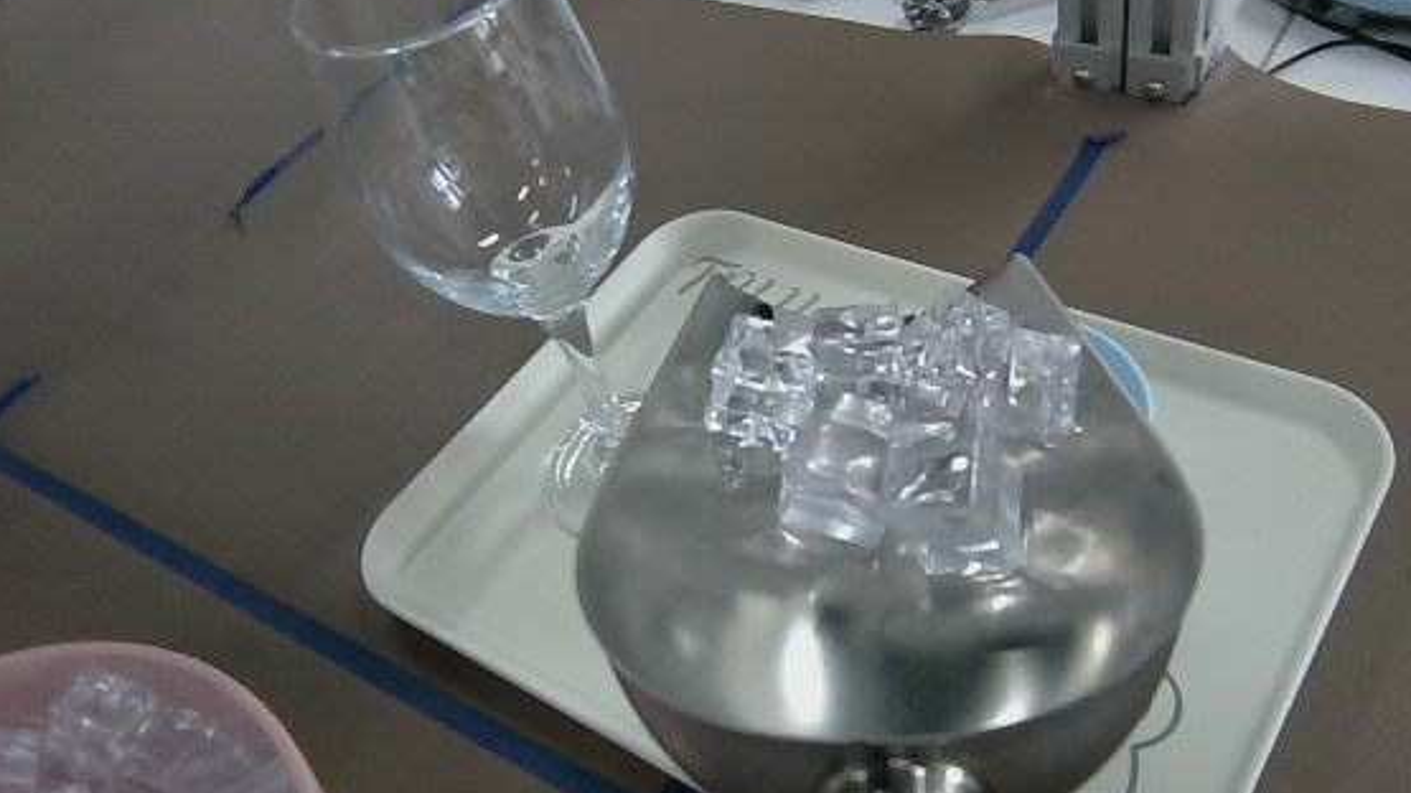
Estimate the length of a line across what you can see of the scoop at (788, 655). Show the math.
True size ~ 8.2 cm
Opposite edges: (578, 574), (1091, 774)
Size in pixels = sqrt((1091 - 578)**2 + (774 - 574)**2) = 551 px
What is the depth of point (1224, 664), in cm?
35.3
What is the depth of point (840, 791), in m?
0.153
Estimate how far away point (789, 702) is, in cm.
15.9
